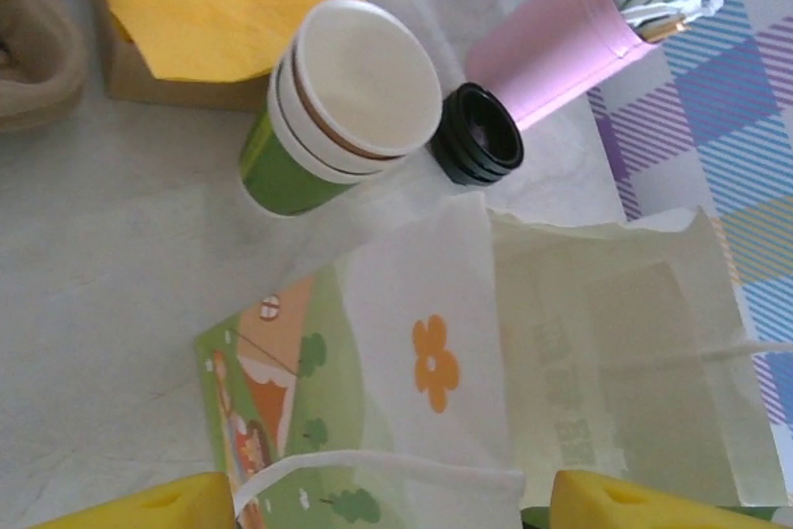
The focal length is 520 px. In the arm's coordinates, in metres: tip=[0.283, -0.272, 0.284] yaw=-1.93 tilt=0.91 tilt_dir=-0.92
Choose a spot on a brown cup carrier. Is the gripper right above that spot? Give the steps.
Brown cup carrier: pixel (29, 54)
Spot straight below the gripper: (137, 468)
Error right in the picture ≈ -0.087 m
Error up in the picture ≈ 0.217 m
Picture right, in the arm's axes = (cos(yaw), sin(yaw)) = (cos(-1.93), sin(-1.93)) = (-0.352, -0.936)
Picture up, in the arm's axes = (-sin(yaw), cos(yaw)) = (0.936, -0.352)
Move = error right · picture right + error up · picture up = -0.087 · (-0.352, -0.936) + 0.217 · (0.936, -0.352) = (0.234, 0.005) m
Target = tip + move = (0.283, -0.272) + (0.234, 0.005) = (0.517, -0.267) m
Length of the move = √(0.234² + 0.005²) = 0.234 m
Lined up (within 0.02 m)? 0.234 ≥ 0.02, so no
